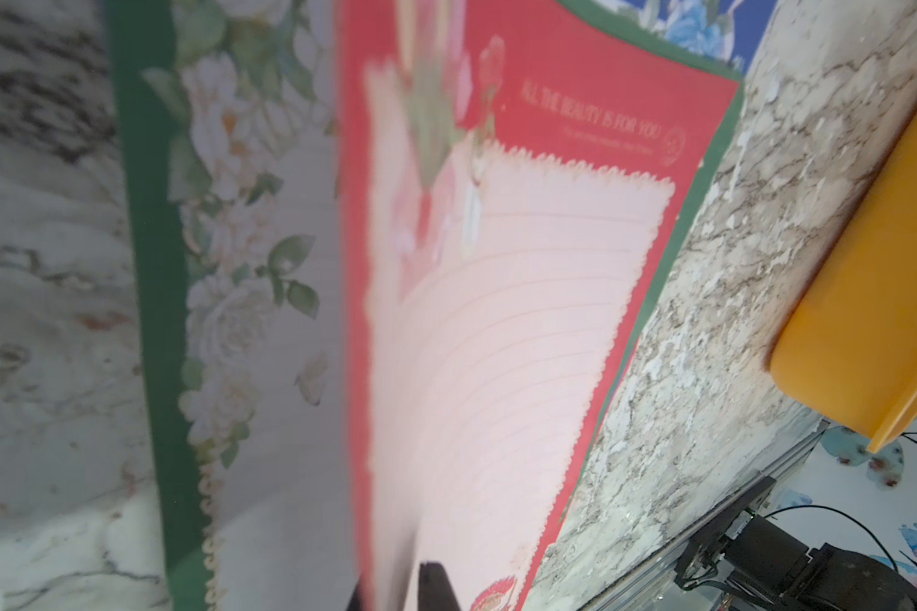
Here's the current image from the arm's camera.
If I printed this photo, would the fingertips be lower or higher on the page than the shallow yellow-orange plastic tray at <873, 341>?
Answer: Lower.
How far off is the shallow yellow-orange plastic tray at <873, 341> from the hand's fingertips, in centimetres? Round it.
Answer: 33 centimetres.
